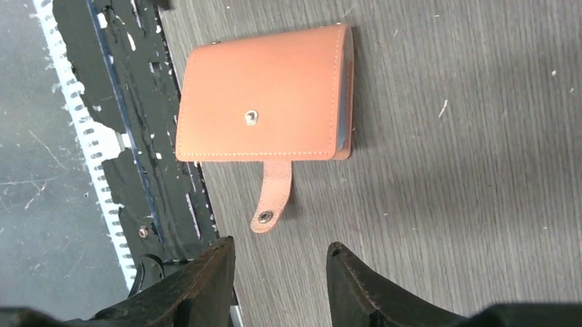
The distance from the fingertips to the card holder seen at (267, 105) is nine centimetres.
